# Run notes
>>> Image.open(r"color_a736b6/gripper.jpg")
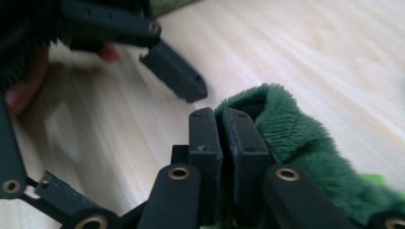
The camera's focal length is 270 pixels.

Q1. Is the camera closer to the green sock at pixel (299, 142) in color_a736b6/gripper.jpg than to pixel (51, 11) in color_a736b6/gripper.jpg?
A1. yep

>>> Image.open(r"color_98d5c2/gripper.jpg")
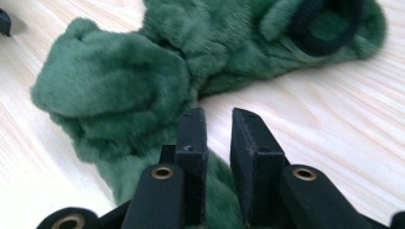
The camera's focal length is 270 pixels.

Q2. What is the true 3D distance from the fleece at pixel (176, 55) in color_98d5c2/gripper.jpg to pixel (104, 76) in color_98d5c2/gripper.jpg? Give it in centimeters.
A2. 4.2

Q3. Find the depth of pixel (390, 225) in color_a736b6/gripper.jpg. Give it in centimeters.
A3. 5.5

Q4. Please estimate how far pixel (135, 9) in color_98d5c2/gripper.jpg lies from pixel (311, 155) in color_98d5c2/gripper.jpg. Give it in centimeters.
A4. 19.3

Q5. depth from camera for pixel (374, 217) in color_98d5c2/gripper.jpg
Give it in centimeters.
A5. 14.1

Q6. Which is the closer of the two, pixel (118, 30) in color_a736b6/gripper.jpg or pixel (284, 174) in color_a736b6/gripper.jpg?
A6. pixel (284, 174) in color_a736b6/gripper.jpg

